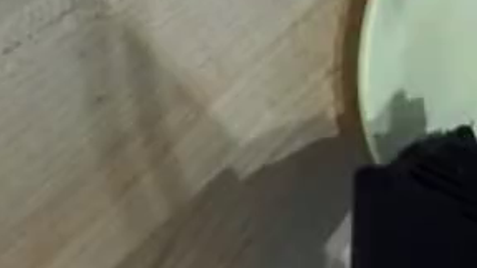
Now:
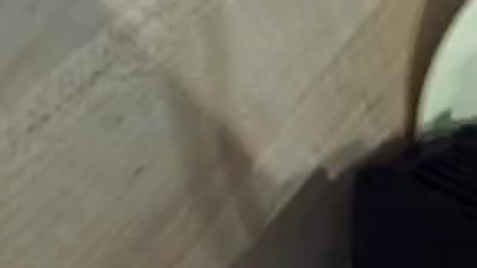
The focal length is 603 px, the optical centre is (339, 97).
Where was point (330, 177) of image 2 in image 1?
[288, 131]
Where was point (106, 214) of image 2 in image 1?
[69, 131]
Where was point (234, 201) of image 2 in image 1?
[189, 138]
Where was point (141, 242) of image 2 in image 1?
[100, 160]
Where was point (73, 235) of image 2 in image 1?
[39, 144]
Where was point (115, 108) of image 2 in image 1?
[79, 43]
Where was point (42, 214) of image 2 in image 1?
[13, 122]
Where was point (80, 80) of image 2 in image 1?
[49, 16]
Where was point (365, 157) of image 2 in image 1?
[324, 119]
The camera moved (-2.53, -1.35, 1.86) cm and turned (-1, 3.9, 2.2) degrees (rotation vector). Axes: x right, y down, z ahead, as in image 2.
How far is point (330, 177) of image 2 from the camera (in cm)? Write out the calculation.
Match in image 1: (288, 131)
Lens distortion: small
Corrected for the turn = (288, 131) rotated by (1, -3.9, -2.2) degrees = (248, 123)
Parallax in x = 248 - 330 = -82 px
Pixels from centre = 248 - 339 = -91 px
Depth = (focal length × move right - pixels from centre × move ahead) / parallax = (603 × (-2.53) - (-91) × 1.86) / (-82) = (-1525.59 - (-169.26)) / (-82) = -1356.33 / (-82) = 16.5 cm
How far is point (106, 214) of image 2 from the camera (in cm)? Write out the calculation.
Match in image 1: (69, 131)
Lens distortion: small
Corrected for the turn = (69, 131) rotated by (1, -3.9, -2.2) degrees = (20, 133)
Parallax in x = 20 - 106 = -86 px
Pixels from centre = 20 - 339 = -319 px
Depth = (focal length × move right - pixels from centre × move ahead) / parallax = (603 × (-2.53) - (-319) × 1.86) / (-86) = (-1525.59 - (-593.34)) / (-86) = -932.25 / (-86) = 10.8 cm
